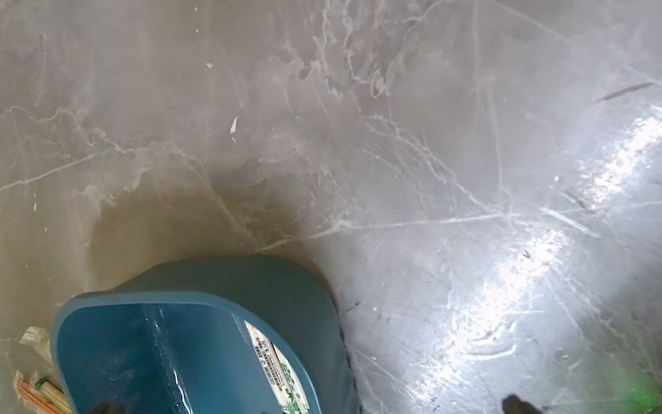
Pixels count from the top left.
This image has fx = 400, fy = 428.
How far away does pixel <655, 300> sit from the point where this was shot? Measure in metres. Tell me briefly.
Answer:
Pixel <655, 300> sits 0.183 metres from the camera.
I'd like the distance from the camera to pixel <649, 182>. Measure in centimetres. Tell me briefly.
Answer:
Pixel <649, 182> is at a depth of 17.0 centimetres.
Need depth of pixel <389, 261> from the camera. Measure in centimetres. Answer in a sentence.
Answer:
In this image, the depth of pixel <389, 261> is roughly 21.2 centimetres.
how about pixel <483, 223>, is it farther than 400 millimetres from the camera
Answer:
nope
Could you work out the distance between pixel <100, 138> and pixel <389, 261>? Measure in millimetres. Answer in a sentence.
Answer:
Measured point to point, pixel <100, 138> and pixel <389, 261> are 194 millimetres apart.
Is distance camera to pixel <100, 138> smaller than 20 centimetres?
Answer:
nope
